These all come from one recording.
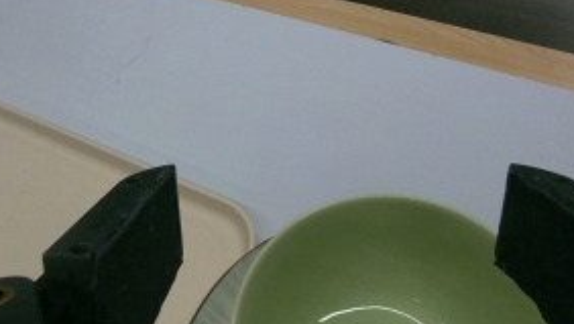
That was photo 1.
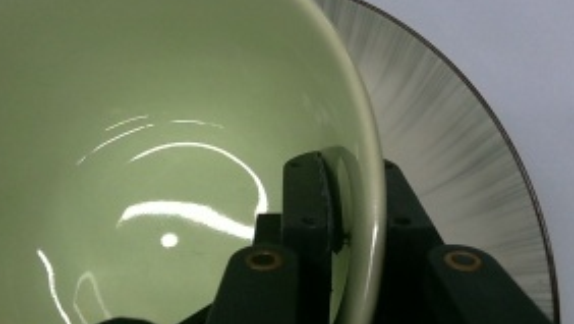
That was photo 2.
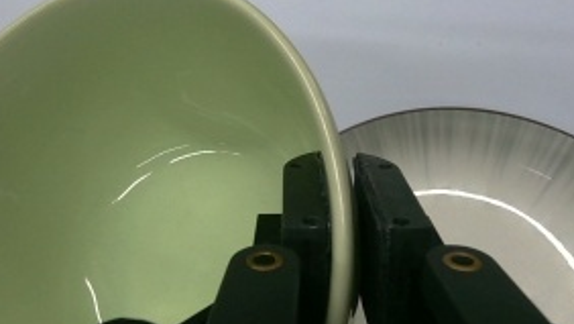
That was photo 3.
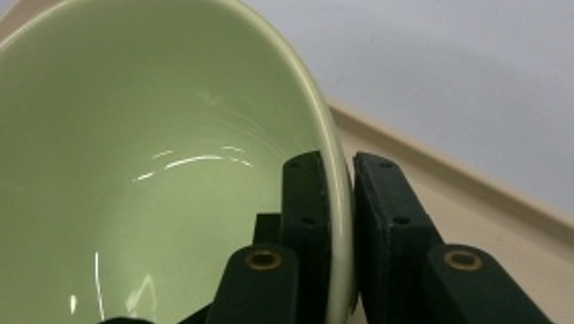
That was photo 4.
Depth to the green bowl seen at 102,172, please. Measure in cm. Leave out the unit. 13.1
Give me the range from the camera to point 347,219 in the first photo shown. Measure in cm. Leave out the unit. 19.4
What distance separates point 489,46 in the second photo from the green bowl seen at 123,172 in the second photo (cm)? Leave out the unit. 11.8
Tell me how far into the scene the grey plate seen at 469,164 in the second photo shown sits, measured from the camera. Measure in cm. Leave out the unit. 10.9
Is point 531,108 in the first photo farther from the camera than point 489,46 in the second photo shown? yes
